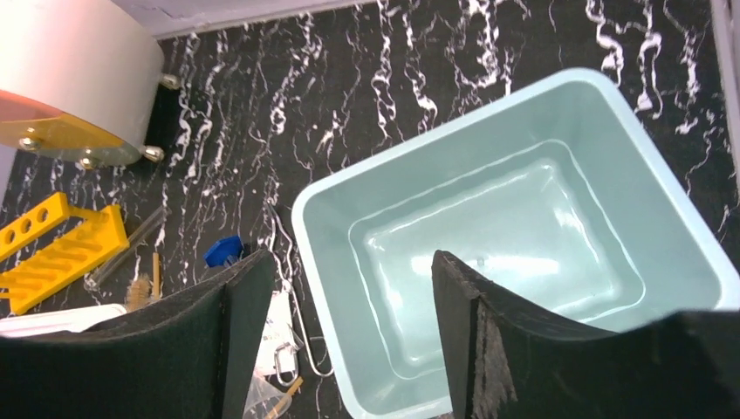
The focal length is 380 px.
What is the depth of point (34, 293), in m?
0.60
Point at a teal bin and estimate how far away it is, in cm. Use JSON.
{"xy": [532, 188], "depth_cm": 43.1}
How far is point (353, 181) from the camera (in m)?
0.35
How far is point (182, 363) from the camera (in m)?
0.07
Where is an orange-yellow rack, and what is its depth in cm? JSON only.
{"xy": [93, 240], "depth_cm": 58.7}
